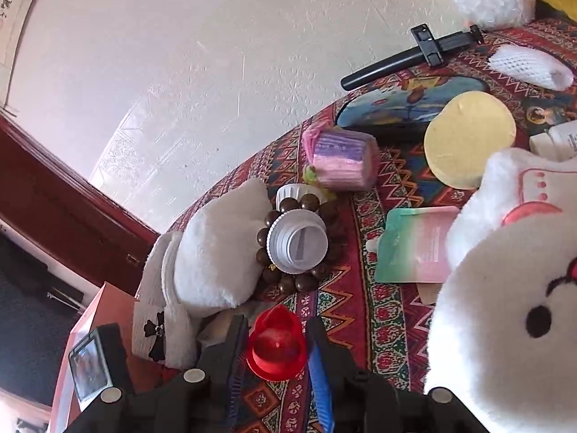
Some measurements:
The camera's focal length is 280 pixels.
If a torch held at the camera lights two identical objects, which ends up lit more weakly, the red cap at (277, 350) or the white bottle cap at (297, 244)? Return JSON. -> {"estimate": "the white bottle cap"}
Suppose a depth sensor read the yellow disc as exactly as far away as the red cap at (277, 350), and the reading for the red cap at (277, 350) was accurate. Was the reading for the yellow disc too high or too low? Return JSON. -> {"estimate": "too low"}
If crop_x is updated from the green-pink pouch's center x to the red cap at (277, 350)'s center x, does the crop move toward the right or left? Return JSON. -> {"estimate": "left"}
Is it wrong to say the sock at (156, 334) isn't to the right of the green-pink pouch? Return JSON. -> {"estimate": "no"}
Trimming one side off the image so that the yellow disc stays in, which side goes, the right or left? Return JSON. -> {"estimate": "left"}
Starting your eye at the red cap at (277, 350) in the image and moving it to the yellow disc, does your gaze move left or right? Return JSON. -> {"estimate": "right"}
